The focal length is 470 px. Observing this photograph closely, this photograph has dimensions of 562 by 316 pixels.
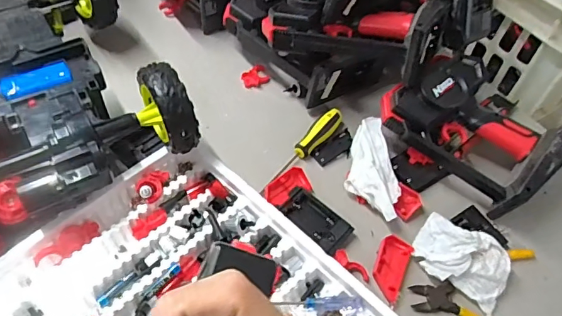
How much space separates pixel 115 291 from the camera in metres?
0.437

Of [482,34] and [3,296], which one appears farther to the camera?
[482,34]

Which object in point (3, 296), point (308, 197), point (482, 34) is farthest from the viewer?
point (482, 34)

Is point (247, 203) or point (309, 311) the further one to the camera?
point (247, 203)

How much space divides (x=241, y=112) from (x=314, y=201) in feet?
0.529

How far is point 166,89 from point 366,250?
271mm

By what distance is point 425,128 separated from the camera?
52.4cm

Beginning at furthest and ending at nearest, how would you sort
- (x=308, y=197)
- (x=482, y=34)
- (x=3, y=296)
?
1. (x=482, y=34)
2. (x=308, y=197)
3. (x=3, y=296)

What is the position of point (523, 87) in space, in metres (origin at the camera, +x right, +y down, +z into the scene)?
(0.330, -0.095, 0.634)

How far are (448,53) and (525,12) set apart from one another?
0.114 meters

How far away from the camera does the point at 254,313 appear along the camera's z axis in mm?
170

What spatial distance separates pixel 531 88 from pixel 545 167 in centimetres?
17.3

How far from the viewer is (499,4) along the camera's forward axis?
60.8 centimetres

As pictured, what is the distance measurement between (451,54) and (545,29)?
4.68 inches

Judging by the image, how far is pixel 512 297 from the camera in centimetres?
48.5

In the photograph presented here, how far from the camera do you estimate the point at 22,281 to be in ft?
1.455

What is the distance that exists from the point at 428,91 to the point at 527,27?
0.598 feet

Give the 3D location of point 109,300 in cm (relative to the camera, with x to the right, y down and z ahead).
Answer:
(-16.0, 13.2, 43.2)

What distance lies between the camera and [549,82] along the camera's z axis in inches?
23.65

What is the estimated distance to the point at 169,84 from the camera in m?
0.445

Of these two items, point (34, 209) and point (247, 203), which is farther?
point (247, 203)

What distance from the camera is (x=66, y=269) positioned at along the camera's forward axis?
17.52 inches

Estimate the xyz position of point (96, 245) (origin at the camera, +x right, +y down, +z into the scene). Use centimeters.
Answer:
(-18.2, 8.6, 45.8)
